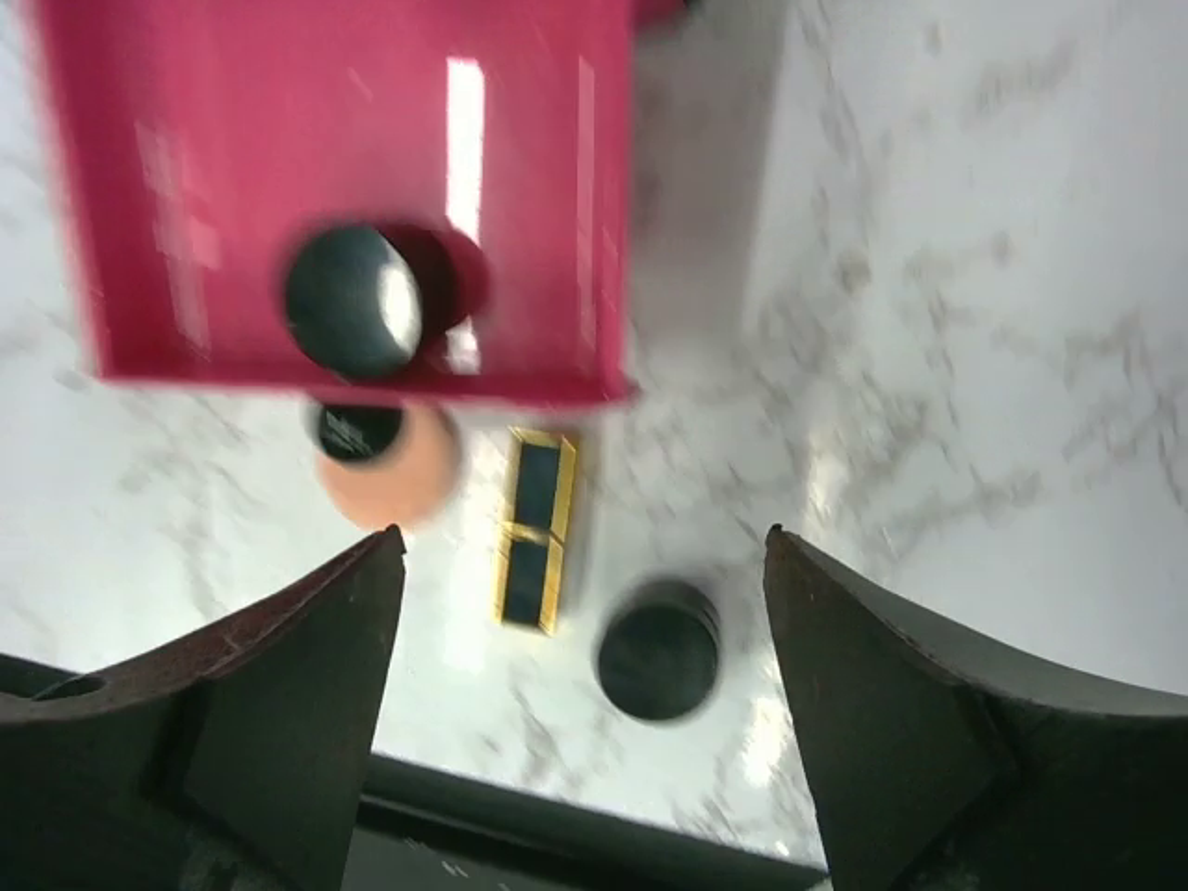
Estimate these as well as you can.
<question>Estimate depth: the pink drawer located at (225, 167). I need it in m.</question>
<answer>0.234 meters</answer>
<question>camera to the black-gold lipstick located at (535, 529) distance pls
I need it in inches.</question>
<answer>10.6 inches</answer>
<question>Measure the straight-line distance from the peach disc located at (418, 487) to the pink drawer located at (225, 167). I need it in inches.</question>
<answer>5.1 inches</answer>
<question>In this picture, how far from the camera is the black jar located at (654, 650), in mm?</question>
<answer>254 millimeters</answer>
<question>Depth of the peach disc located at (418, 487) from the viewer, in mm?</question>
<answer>288 millimeters</answer>
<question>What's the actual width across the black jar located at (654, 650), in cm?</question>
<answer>4.2 centimeters</answer>
